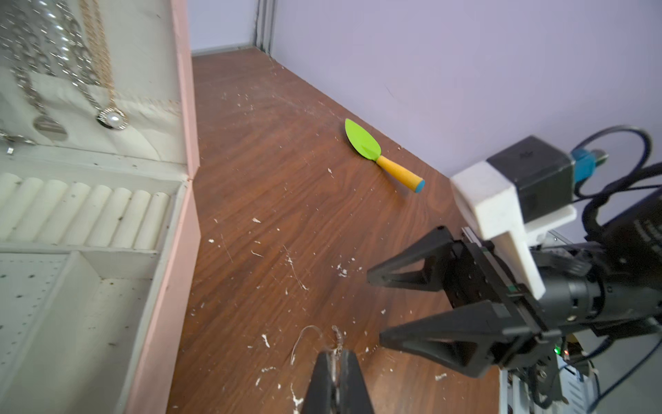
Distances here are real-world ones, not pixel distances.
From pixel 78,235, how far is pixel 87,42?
0.120 metres

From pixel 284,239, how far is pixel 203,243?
0.090 metres

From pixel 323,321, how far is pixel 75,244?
0.208 metres

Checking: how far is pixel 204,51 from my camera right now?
0.494 metres

